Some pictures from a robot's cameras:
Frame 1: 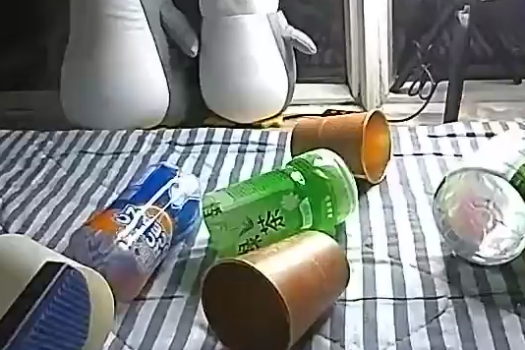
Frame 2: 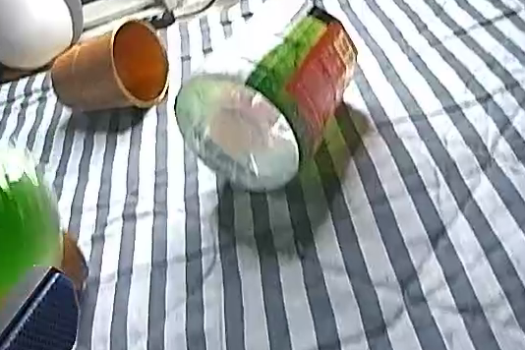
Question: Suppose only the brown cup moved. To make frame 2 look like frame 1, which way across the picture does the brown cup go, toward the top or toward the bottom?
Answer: toward the bottom

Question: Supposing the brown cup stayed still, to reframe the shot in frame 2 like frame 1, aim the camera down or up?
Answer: up

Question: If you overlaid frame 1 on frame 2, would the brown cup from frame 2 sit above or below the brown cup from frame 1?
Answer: above

